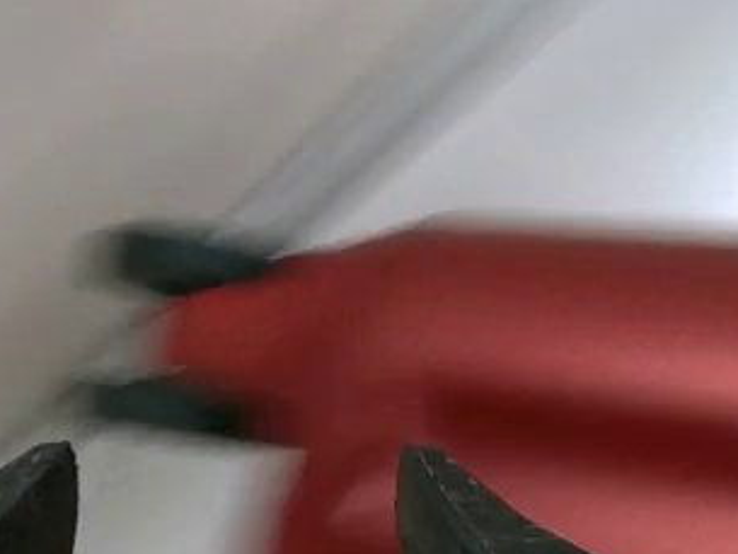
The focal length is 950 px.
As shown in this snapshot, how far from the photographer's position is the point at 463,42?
442 mm

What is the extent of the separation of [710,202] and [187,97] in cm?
21.7

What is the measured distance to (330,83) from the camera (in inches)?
17.10

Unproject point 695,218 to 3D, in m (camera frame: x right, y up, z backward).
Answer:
(0.126, 0.022, -0.387)

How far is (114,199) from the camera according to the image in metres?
0.420

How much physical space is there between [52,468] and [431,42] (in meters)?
0.349

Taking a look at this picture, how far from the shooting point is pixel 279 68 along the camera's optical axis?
41.8 cm

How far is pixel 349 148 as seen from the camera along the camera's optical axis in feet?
1.473

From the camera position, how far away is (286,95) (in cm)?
42.9

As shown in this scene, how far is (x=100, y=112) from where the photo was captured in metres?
0.396

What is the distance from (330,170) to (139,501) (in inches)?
7.26

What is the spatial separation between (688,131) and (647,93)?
0.024 meters

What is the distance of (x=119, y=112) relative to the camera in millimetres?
399

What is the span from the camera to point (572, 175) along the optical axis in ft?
1.343

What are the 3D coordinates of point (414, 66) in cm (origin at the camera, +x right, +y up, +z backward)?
(1.9, 9.5, -44.4)

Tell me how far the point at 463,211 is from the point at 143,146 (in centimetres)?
14.2

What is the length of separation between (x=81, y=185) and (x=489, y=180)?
0.178 metres

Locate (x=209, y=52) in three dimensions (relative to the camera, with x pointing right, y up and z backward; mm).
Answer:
(-68, 94, -400)
